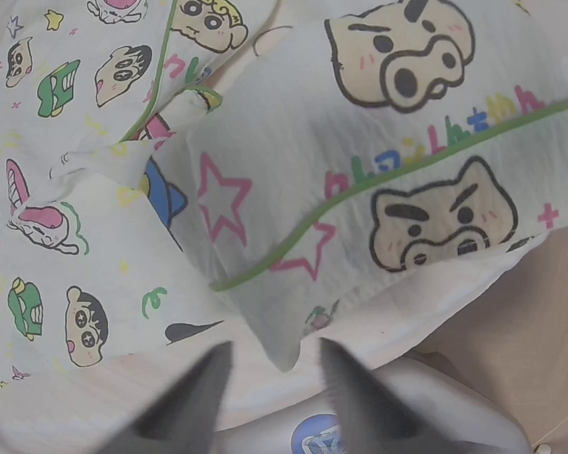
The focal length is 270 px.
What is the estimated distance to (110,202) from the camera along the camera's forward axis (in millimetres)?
125

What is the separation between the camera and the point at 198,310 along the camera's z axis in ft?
0.40

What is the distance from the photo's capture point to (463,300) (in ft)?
0.43

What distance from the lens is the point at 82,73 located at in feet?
0.43

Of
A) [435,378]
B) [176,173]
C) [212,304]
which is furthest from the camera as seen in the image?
[435,378]

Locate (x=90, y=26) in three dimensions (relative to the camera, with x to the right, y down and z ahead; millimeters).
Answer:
(-142, -146, 139)

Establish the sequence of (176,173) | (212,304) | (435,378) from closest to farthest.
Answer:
(176,173), (212,304), (435,378)

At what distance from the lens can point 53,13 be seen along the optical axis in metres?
0.14

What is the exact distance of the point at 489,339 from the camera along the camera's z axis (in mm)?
498

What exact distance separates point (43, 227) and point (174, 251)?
0.10 metres

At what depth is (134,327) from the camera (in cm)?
12.7

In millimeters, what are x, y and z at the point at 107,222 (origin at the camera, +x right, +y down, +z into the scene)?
(-92, -1, 126)

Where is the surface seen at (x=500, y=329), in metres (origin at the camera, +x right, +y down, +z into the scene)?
(0.480, 0.235, 0.496)

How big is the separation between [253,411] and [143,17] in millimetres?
258

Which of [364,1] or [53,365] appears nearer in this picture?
[364,1]

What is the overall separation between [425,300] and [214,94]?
14.3 centimetres

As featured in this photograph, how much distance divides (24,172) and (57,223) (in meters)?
0.05

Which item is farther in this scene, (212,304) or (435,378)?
(435,378)

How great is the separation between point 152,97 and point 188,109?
0.02 meters

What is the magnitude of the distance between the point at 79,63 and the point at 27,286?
0.514 feet

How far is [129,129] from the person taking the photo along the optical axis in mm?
110

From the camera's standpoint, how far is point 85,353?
0.428 feet

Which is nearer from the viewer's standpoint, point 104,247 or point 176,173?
point 176,173
